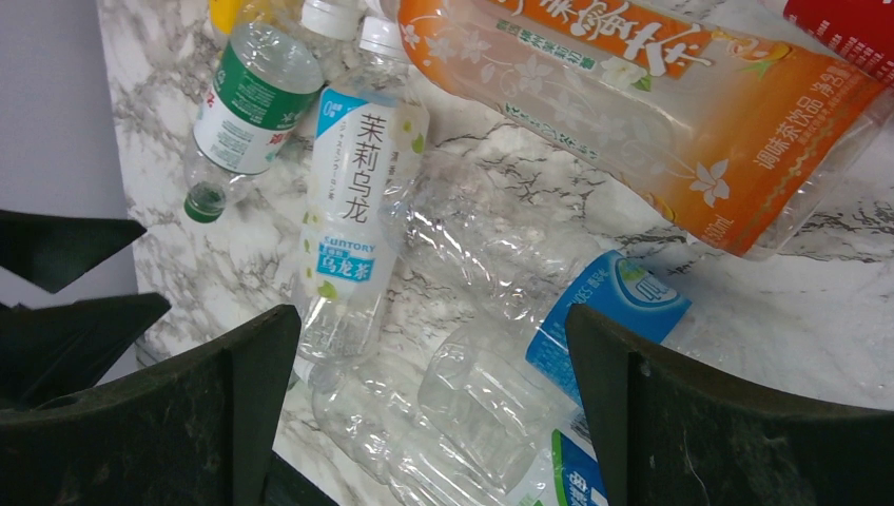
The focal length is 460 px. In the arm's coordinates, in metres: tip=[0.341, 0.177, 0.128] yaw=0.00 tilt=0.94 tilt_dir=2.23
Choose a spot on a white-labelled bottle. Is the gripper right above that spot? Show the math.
White-labelled bottle: pixel (258, 97)
Where the gripper would land: (577, 260)
Gap right in the picture: about -0.198 m
Gap up in the picture: about 0.095 m
Picture right, in the arm's axes = (cos(yaw), sin(yaw)) = (cos(0.00), sin(0.00)) = (1.000, 0.000)
Picture up, in the arm's axes = (-sin(yaw), cos(yaw)) = (0.000, 1.000)
Move = gap right * picture right + gap up * picture up = -0.198 * (1.000, 0.000) + 0.095 * (0.000, 1.000) = (-0.198, 0.095) m
Target = tip + move = (0.341, 0.177) + (-0.198, 0.095) = (0.143, 0.272) m
Distance to move = sqrt((-0.198)^2 + 0.095^2) = 0.220 m
Lined up (within 0.02 m)? 0.220 >= 0.02, so no
